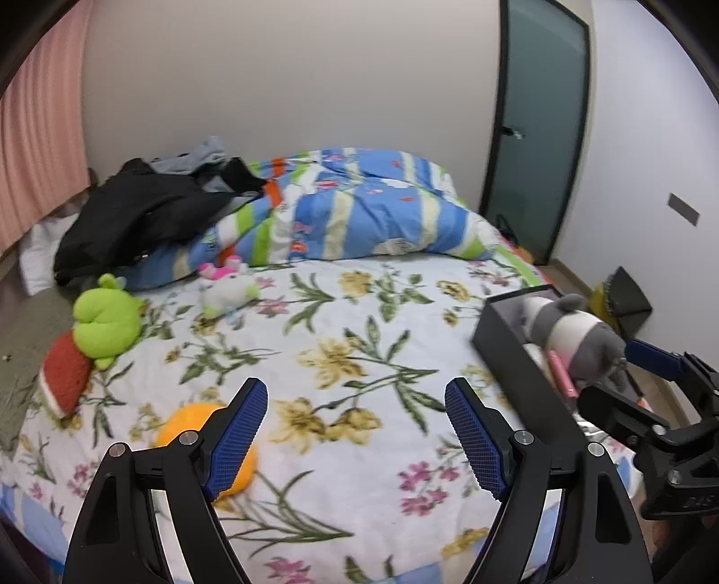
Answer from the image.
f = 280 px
<question>Depth reading at the surface at (394, 262) (cm)?</question>
<answer>~74.8cm</answer>
<question>What depth does the camera see the surface at (256, 158) at (cm)?</question>
<answer>~107.4cm</answer>
<question>Where along the depth axis is the surface at (142, 183), counting from the camera (cm)?</question>
<answer>~54.4cm</answer>
<question>Please verify whether the lens is less than 70cm from the surface at (388, 449). True or false?</question>
<answer>true</answer>
<question>If I drew a straight line from the surface at (394, 262) to the surface at (142, 183), how long would it be (cm)?</question>
<answer>~76.7cm</answer>
<question>How much further from the lens than the surface at (372, 314) is the surface at (392, 230) (cm)?</question>
<answer>~10.3cm</answer>
